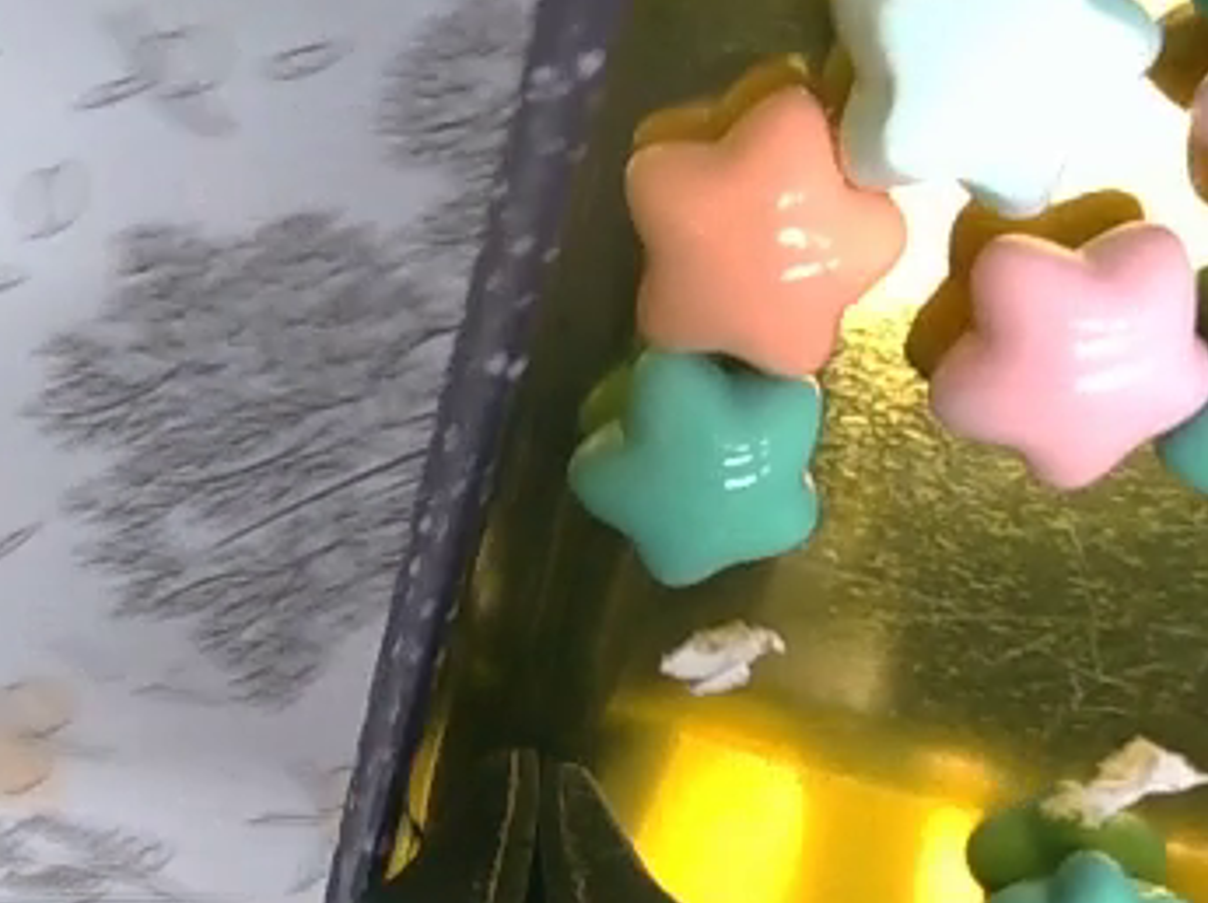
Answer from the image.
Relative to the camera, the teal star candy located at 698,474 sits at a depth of 12.5 centimetres.
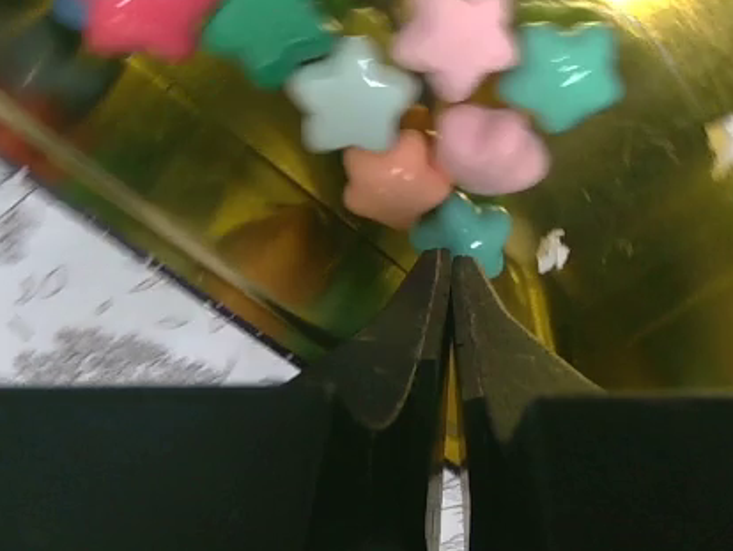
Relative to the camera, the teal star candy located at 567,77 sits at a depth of 13.6 centimetres.
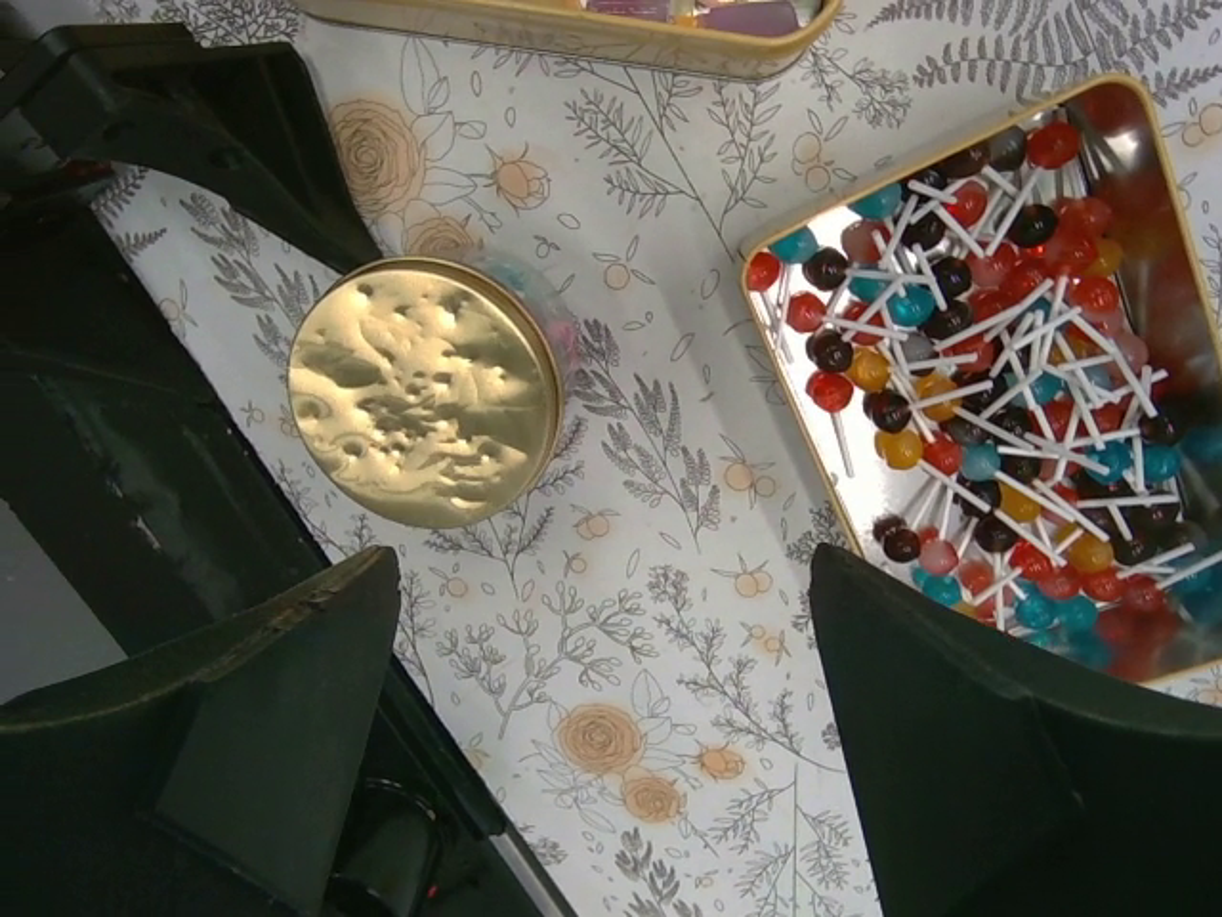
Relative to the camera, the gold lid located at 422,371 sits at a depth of 22.0 centimetres.
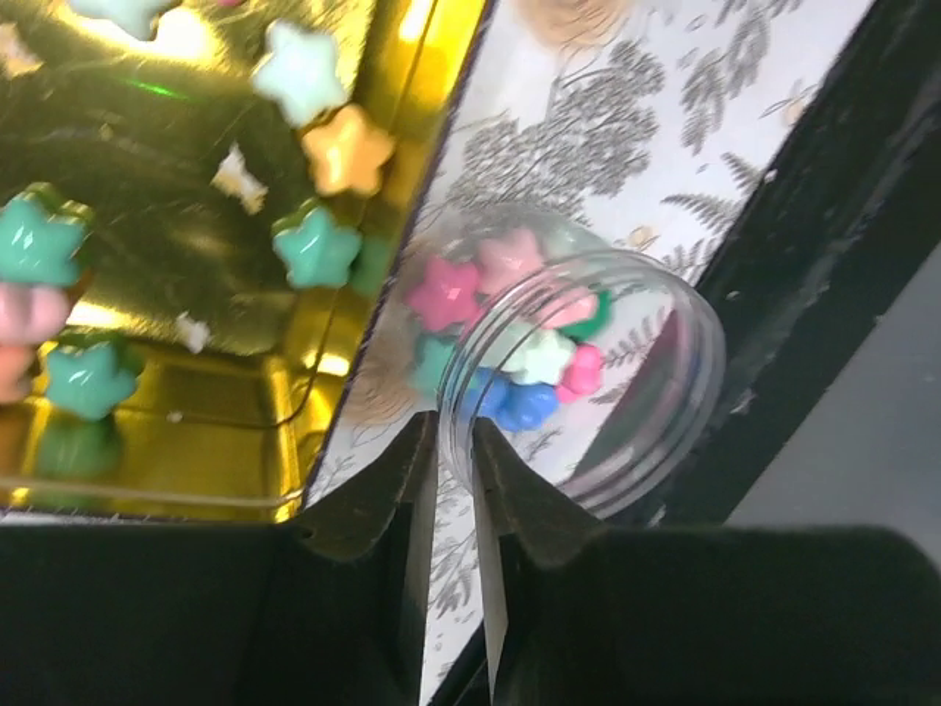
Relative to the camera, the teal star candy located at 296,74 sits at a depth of 14.2 centimetres.
